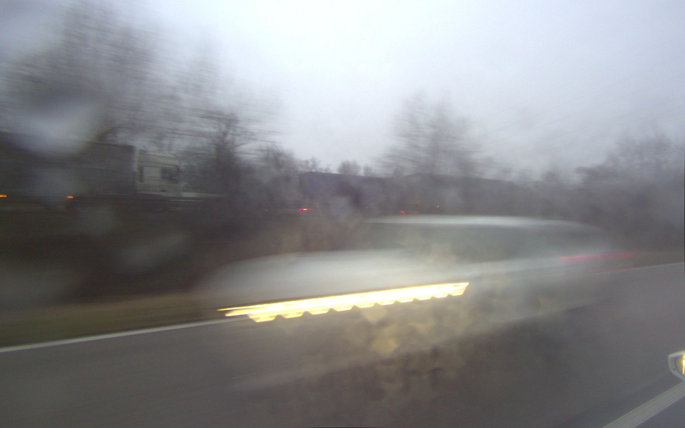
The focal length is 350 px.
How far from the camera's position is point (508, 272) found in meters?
3.81

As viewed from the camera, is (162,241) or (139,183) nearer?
(162,241)

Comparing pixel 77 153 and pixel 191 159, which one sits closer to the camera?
pixel 77 153

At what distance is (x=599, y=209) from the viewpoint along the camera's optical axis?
1981 centimetres

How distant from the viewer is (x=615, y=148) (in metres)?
31.3

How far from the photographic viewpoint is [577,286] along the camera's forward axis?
4.40 metres

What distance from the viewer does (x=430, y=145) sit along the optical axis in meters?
15.4

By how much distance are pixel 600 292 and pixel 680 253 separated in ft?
48.1

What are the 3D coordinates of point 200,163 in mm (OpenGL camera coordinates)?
(-3933, 1384, -9566)

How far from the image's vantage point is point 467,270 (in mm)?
3815

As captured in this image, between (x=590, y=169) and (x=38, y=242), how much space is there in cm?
3027

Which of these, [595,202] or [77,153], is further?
[595,202]

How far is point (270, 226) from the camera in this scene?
33.9 feet

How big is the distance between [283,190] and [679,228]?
96.4ft

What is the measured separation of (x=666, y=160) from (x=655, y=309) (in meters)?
30.2

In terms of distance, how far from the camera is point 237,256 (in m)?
9.32

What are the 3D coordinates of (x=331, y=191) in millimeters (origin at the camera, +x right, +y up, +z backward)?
(-533, 909, -13377)

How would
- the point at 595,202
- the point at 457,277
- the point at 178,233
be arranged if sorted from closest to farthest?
the point at 457,277 → the point at 178,233 → the point at 595,202

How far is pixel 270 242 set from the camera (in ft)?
31.7

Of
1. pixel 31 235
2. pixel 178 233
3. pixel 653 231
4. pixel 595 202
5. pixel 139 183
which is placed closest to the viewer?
pixel 31 235

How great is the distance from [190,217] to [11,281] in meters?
4.32

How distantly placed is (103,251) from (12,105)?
3.70 meters

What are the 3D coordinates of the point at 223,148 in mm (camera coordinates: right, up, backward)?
(-4076, 2183, -11753)
